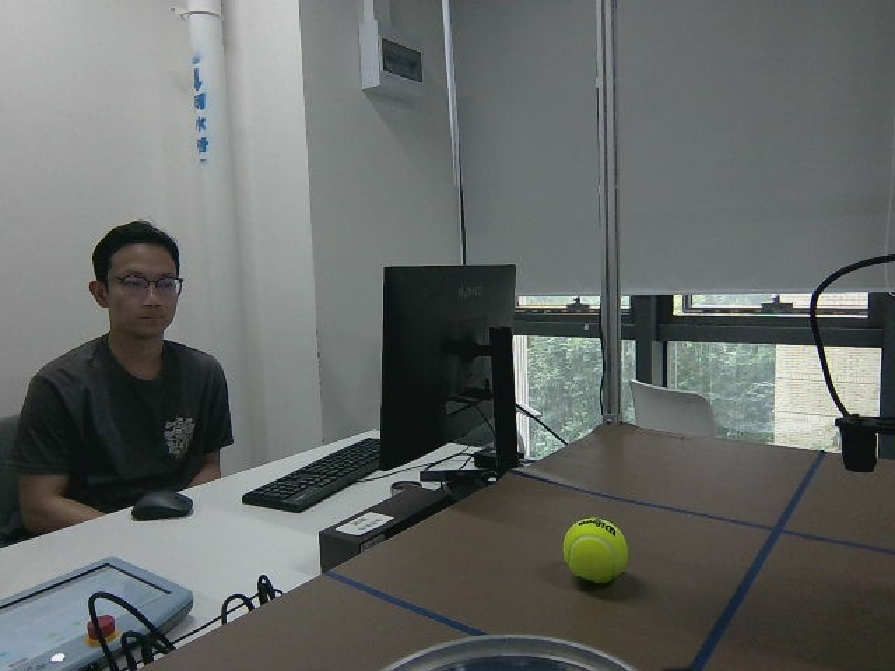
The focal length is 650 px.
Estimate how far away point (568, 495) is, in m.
0.95
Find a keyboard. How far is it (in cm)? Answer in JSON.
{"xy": [294, 492], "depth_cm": 123.8}
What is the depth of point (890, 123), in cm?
201.1
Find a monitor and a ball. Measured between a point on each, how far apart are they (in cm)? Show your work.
Monitor: at (449, 383), depth ≈ 115.1 cm
Ball: at (595, 545), depth ≈ 67.7 cm
Offset across the image ≈ 20.2 cm
Depth offset = 115.1 - 67.7 = 47.4 cm
Straight-line distance = √(offset across the image² + depth offset²) = √(20.2² + 47.4²) = 51.5 cm
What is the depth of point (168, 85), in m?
2.26
